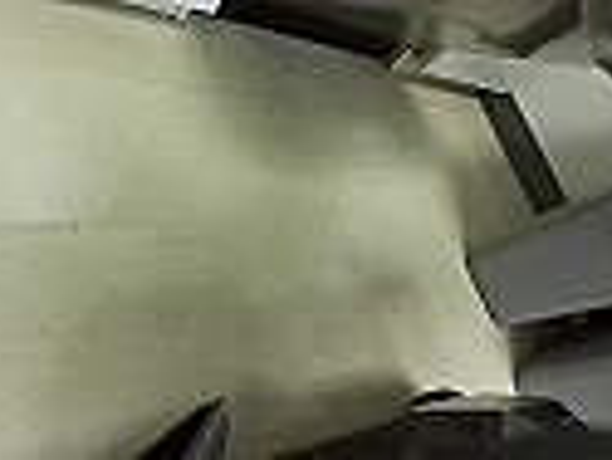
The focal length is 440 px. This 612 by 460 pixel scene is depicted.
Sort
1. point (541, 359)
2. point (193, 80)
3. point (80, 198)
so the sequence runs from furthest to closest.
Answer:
point (541, 359)
point (193, 80)
point (80, 198)

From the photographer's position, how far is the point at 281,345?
0.753 meters

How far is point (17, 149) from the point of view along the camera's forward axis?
643 millimetres

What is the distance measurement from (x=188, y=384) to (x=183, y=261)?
0.190m

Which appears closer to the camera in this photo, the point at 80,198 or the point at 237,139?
the point at 80,198

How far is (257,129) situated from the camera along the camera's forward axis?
0.929 meters

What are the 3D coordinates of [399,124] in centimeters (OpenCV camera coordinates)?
(26.2, -29.8, 126.6)

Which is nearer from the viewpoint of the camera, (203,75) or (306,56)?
(203,75)

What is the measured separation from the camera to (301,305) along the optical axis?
808 mm

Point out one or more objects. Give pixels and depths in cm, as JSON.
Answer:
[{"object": "pale speckled floor", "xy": [129, 222], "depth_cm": 69.1}]

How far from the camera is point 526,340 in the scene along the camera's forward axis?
1182 mm

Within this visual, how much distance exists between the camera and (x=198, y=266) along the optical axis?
726 mm

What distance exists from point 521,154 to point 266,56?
943 mm

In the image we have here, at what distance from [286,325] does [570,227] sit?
63.6 centimetres

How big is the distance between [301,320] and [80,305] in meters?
0.361

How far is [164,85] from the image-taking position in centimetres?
83.6

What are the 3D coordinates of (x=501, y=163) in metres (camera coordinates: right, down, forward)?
(0.668, -0.226, 1.543)

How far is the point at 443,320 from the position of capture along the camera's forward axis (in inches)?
40.18
